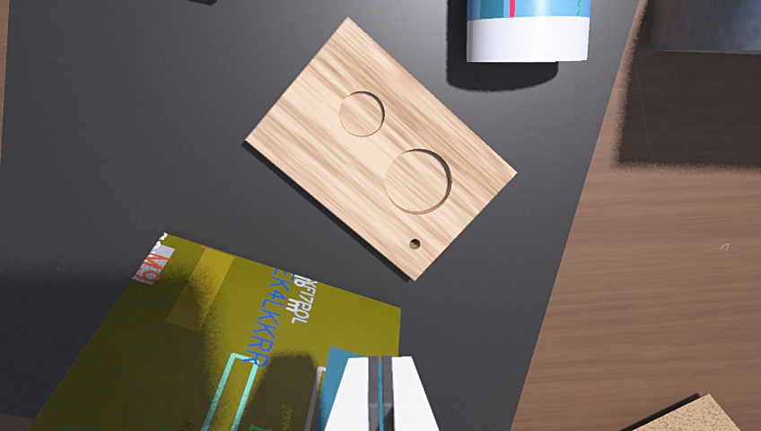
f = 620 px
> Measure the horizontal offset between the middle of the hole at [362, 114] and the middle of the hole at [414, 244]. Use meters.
0.060
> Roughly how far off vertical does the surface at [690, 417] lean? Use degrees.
17
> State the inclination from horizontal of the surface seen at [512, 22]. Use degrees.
27
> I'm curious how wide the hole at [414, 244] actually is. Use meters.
0.005
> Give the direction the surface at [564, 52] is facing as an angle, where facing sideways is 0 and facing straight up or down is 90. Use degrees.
68
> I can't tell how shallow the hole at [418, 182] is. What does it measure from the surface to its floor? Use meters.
0.006
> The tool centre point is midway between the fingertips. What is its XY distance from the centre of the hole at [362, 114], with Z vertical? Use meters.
0.045
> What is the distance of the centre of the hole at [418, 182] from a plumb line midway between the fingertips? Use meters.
0.026
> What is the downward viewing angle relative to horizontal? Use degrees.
75
